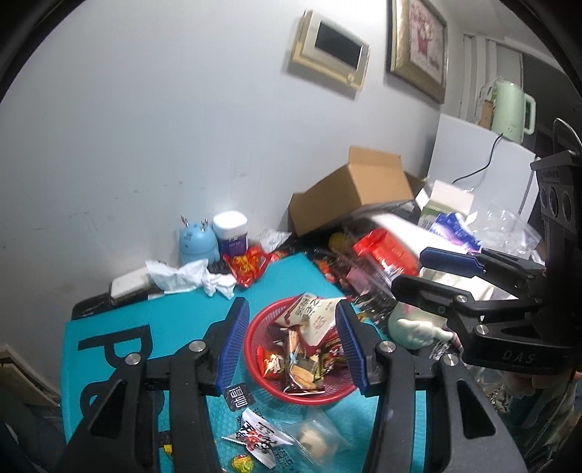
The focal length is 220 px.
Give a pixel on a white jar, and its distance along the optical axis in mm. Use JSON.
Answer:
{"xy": [230, 233], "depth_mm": 450}

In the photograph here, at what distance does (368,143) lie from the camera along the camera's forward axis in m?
0.629

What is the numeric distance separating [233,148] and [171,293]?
320 mm

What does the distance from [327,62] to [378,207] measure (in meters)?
0.366

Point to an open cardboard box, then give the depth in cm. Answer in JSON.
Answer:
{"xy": [360, 185], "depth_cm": 40.2}

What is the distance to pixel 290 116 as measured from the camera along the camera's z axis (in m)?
0.448

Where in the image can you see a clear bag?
(316, 437)

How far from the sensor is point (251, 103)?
15.18 inches

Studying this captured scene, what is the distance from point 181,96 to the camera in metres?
0.304

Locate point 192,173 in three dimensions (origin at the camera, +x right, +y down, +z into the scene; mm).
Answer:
(-193, -144, 399)

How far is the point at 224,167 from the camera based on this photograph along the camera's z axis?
17.05 inches

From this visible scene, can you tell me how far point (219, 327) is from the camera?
0.093m

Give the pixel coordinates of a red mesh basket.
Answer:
(309,400)

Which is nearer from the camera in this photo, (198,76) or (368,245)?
(198,76)

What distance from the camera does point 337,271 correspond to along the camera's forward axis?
1.574 feet

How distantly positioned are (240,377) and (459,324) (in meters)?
0.296

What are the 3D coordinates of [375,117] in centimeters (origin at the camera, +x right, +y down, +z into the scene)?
(27.3, -40.8, 58.9)

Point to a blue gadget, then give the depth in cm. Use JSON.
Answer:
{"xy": [196, 240], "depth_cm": 40.7}

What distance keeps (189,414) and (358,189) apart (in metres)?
0.413

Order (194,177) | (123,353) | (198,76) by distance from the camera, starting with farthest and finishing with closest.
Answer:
(194,177) → (198,76) → (123,353)

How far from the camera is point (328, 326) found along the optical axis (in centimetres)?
28.2

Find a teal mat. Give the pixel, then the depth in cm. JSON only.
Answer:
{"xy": [145, 309], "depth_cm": 35.2}

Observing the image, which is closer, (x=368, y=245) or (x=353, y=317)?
(x=353, y=317)
